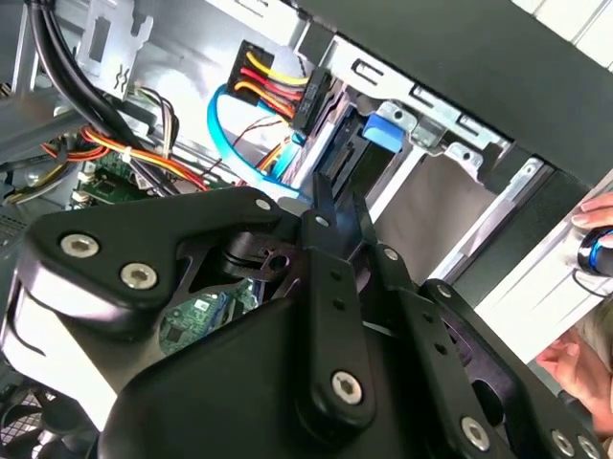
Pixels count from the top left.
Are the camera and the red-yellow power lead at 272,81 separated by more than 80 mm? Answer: yes
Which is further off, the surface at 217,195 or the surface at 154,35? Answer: the surface at 154,35
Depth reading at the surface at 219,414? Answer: 59 mm
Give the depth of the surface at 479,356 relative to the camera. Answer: 103 mm
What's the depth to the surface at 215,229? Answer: 95 mm
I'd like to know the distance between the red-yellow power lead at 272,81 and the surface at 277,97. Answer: 6 mm
